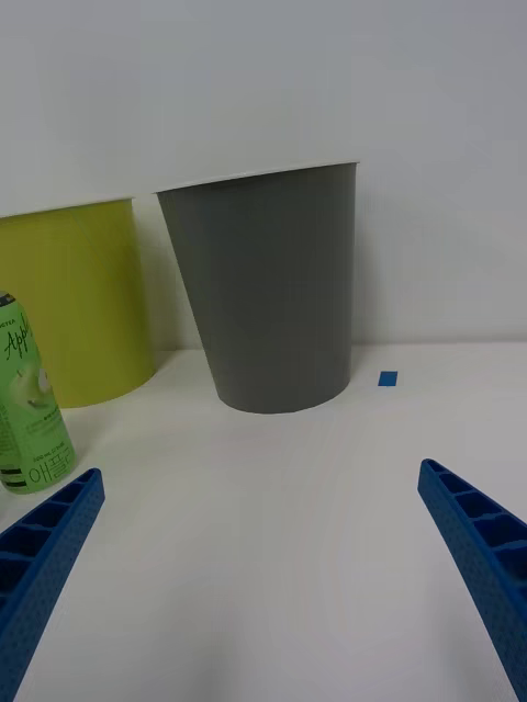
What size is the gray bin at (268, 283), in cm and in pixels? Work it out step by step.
Real span ≈ 22.5 cm
Edges: (256, 175), (290, 410)
Span in pixels = √((290 - 256)² + (410 - 175)²) = 237 px
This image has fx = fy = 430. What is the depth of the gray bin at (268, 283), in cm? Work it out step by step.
Distance = focal length · real span / span in pixels = 430 · 22.5 / 237 = 40.8 cm
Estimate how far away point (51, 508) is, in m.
0.141
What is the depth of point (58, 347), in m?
0.484
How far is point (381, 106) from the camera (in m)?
0.471
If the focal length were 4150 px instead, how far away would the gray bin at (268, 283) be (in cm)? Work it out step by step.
Distance = focal length · real span / span in pixels = 4150 · 22.5 / 237 = 394.0 cm
